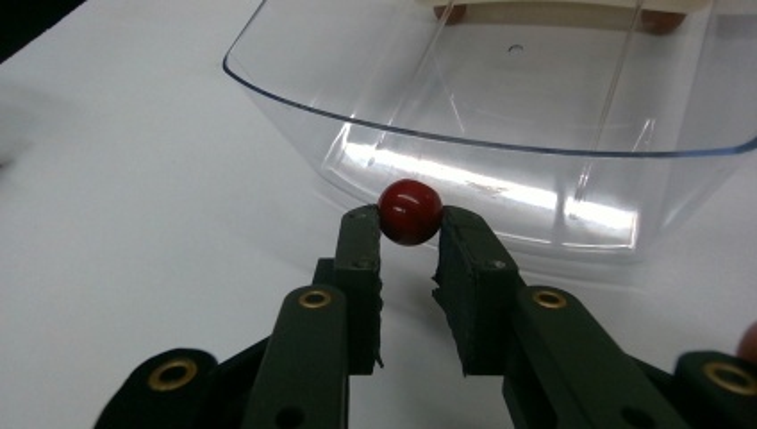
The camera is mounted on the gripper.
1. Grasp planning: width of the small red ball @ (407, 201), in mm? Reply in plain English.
The span of the small red ball @ (407, 201) from edge to edge is 15 mm.
